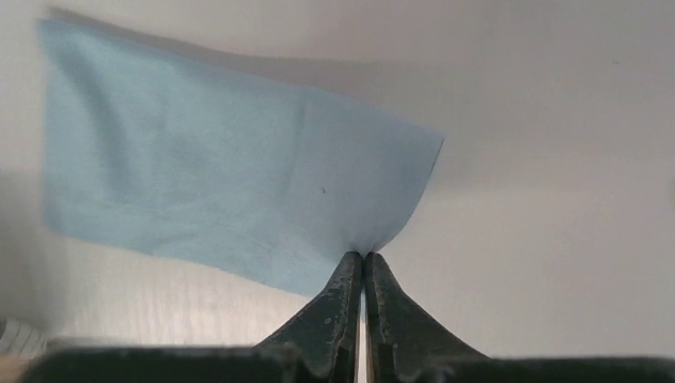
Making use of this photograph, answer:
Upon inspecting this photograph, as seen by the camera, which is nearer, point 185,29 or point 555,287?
point 185,29

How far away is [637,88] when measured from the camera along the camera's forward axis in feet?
0.517

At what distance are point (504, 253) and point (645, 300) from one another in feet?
0.217

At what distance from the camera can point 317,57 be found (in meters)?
0.158

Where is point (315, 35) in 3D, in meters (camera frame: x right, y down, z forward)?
(-0.007, -0.052, 0.156)

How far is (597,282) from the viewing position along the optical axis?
179mm

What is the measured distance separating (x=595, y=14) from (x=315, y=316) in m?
0.139

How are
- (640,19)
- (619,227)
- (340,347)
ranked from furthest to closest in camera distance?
(619,227)
(640,19)
(340,347)

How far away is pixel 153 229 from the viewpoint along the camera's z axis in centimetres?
17.7

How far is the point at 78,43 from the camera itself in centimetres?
15.9

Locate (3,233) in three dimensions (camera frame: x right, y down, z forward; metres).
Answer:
(-0.124, 0.016, 0.178)

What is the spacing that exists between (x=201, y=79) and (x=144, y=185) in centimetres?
4.4

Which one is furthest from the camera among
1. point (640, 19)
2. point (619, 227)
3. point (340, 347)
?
point (619, 227)

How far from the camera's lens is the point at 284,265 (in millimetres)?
179

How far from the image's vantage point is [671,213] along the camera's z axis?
17.0 centimetres

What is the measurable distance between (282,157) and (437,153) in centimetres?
5.6

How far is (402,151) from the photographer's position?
0.166m

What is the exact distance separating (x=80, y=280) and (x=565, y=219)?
190 millimetres

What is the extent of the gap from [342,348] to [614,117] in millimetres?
142

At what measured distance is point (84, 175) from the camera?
0.562 ft

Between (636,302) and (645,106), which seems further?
(636,302)

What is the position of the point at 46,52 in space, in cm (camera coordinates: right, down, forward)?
(-9.6, -4.6, 16.0)

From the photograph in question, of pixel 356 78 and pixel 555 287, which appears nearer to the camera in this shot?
pixel 356 78
